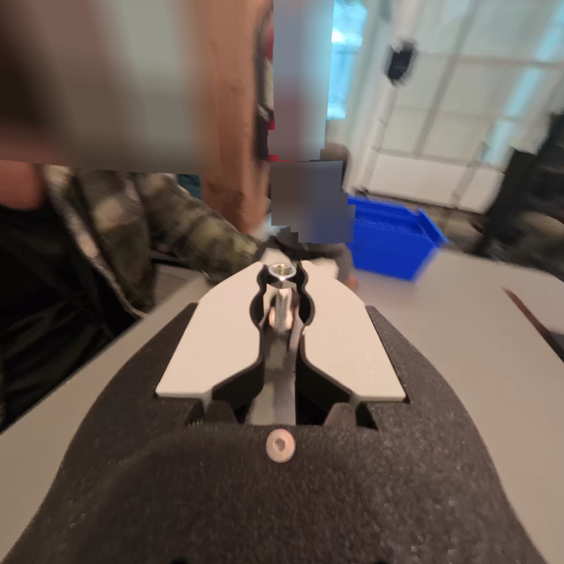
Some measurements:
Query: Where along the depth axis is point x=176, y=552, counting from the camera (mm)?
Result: 37
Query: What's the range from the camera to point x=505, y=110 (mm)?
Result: 3712
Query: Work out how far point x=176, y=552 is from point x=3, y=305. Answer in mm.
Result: 351
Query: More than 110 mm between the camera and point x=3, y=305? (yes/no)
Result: yes
